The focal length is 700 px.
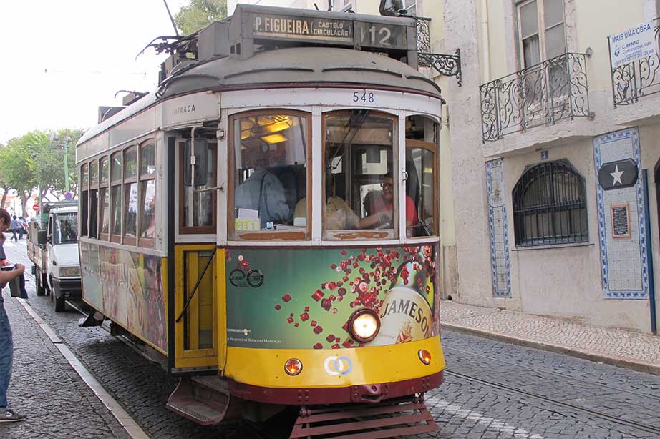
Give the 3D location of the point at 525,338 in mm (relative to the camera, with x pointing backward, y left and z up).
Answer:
(-10586, -2961, -1803)

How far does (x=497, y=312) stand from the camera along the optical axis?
45.2ft

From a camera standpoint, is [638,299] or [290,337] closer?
[290,337]

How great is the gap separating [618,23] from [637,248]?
3671 millimetres

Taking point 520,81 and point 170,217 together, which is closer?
point 170,217

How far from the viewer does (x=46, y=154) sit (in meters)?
59.1

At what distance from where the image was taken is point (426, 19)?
16281mm

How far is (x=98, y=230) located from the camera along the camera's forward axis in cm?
908

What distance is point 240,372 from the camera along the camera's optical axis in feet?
16.9

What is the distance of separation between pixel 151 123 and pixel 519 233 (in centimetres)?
917

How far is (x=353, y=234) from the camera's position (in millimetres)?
5246

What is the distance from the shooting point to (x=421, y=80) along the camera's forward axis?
226 inches

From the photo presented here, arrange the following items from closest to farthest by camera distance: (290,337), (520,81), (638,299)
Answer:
(290,337), (638,299), (520,81)

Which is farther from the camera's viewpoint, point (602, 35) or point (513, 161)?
point (513, 161)

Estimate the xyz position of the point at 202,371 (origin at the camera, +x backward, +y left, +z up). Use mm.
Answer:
(-6012, 1091, -1307)

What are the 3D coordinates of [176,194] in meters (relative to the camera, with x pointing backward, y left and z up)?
(-6.14, 1.35, 0.22)

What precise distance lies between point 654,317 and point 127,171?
320 inches

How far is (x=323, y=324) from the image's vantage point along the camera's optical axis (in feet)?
16.6

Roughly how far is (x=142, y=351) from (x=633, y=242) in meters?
7.74

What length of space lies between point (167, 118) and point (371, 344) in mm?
2613

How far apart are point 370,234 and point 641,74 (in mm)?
7424

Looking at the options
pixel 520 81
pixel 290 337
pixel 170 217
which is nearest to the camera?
pixel 290 337

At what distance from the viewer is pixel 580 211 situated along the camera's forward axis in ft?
40.2
